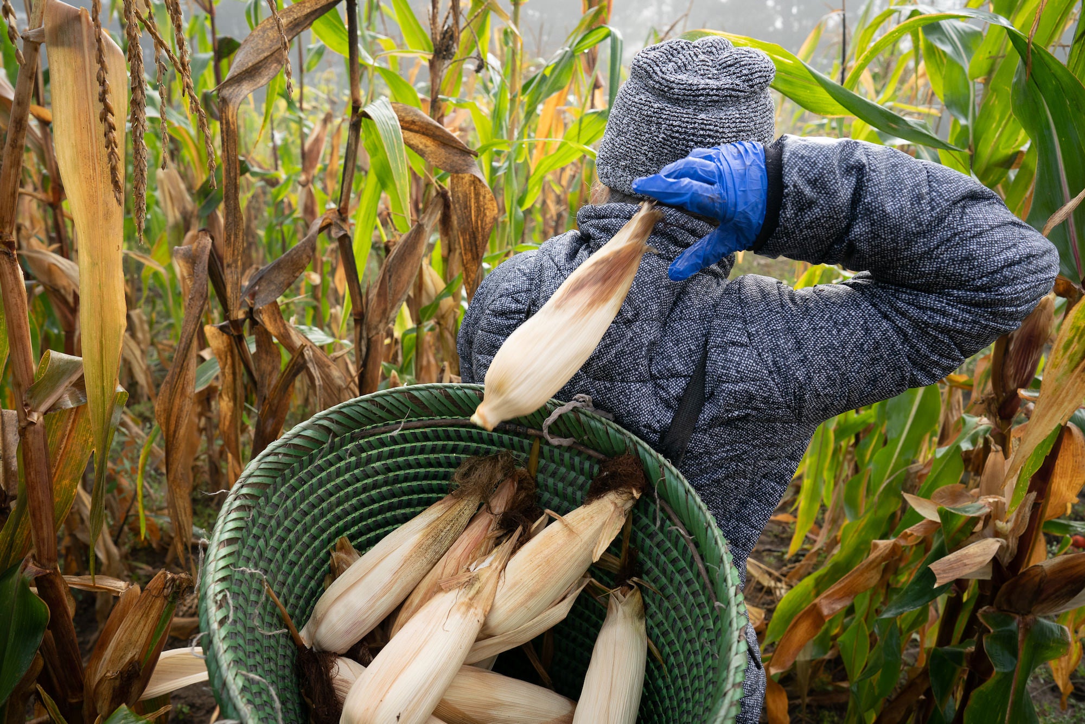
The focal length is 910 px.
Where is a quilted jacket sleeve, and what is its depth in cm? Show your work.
Position in the image: (901, 280)
Endpoints: (745, 322), (1025, 224)
Size in the image = √((1025 − 745)² + (322 − 224)²) = 297 px
Actual size ≈ 31.1 cm
Depth = focal length × actual size ÷ size in the image = 910 × 31.1 ÷ 297 = 95.3 cm
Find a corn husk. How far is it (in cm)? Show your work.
Position in the image: (564, 328)
Endpoints: (484, 425), (657, 210)
Size in the image = √((657 − 484)² + (425 − 210)²) = 276 px
Actual size ≈ 28.5 cm
Depth = focal length × actual size ÷ size in the image = 910 × 28.5 ÷ 276 = 94.0 cm
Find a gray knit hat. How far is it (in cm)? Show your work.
Position in the image: (684, 105)
Endpoints: (595, 159), (769, 59)
Size in the image = √((769 − 595)² + (159 − 59)²) = 201 px
Actual size ≈ 22.3 cm
Depth = focal length × actual size ÷ size in the image = 910 × 22.3 ÷ 201 = 101.0 cm
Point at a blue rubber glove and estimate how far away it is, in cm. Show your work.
Position in the image: (715, 198)
Endpoints: (678, 280), (740, 141)
Size in the image = √((740 − 678)² + (280 − 141)²) = 152 px
Actual size ≈ 15.9 cm
Depth = focal length × actual size ÷ size in the image = 910 × 15.9 ÷ 152 = 95.2 cm
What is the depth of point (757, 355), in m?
1.024
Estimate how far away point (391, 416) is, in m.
1.135
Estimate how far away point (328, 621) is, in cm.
109.3
